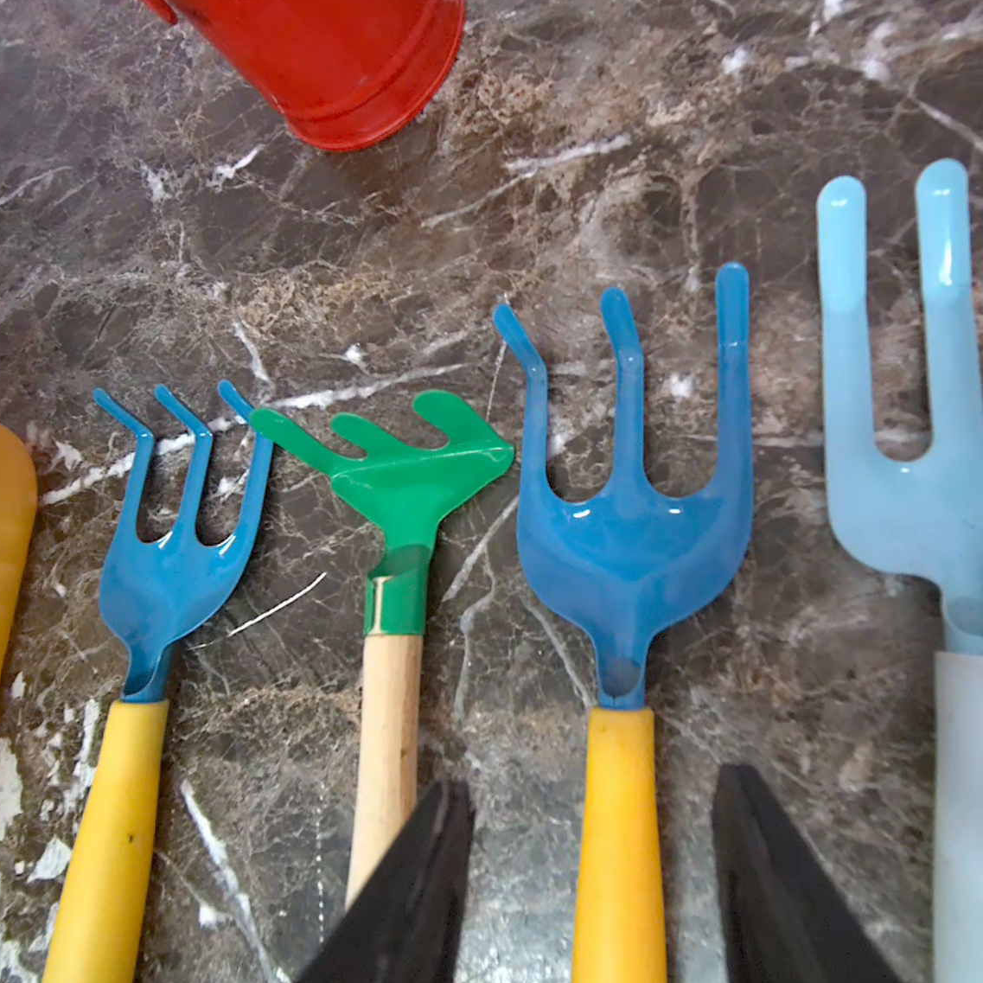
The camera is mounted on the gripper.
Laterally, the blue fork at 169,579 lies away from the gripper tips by 0.161 m left.
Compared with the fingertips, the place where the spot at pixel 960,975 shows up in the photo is lower.
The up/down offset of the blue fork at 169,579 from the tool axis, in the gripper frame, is 0.042 m down.
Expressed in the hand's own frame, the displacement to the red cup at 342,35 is 0.088 m left, 0.128 m up and 0.185 m forward.
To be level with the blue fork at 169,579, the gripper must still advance 0.120 m.
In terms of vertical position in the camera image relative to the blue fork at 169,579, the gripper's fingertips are further down.
